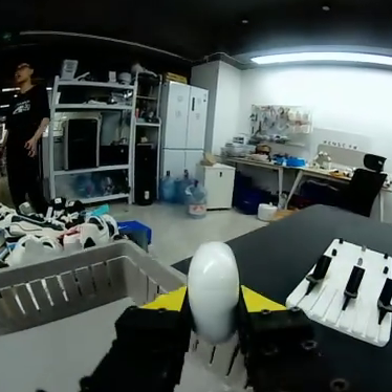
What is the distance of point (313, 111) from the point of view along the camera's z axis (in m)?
2.895

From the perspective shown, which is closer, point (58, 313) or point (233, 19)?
point (58, 313)

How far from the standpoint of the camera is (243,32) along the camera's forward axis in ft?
9.938

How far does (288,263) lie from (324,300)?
0.402 ft

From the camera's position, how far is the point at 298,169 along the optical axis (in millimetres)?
2714

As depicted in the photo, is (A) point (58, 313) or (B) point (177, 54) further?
(B) point (177, 54)

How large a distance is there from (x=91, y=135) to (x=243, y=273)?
2.811 meters

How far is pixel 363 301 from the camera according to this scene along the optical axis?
0.742ft

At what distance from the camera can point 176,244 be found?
206.9 cm

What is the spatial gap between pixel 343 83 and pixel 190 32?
8.945 feet

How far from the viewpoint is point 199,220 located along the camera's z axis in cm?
270.2

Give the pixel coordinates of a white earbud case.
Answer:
(213, 279)

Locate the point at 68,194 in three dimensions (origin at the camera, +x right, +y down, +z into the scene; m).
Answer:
(-1.763, -0.038, 2.694)

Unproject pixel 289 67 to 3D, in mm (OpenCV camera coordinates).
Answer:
(1533, -2225, 3068)

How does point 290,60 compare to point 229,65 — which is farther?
point 229,65

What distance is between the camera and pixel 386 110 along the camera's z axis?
2008mm

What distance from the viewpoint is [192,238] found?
7.274 ft

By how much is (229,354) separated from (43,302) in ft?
0.675
